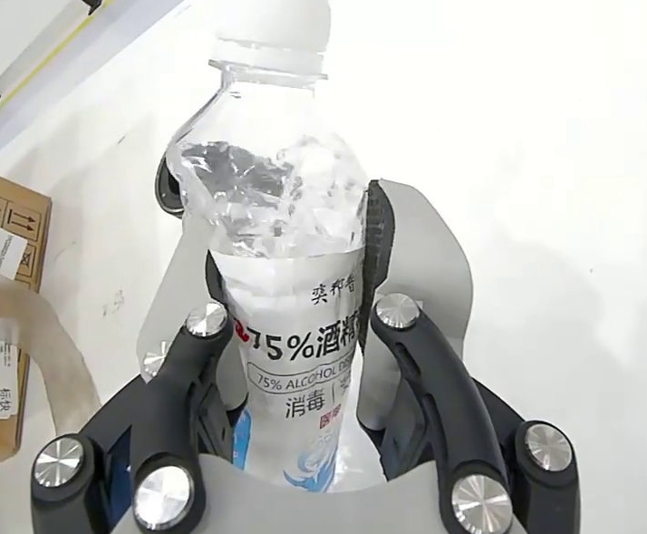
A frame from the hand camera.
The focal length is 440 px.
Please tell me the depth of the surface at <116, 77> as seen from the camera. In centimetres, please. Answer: Close to 46.3cm.
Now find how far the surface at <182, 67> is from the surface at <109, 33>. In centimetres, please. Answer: I get 256.5cm.
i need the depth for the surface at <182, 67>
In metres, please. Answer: About 0.389m from the camera.
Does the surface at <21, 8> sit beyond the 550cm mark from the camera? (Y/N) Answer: N
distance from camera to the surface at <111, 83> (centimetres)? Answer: 46.6cm or so.
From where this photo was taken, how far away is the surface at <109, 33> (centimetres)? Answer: Somewhere near 238.4cm.
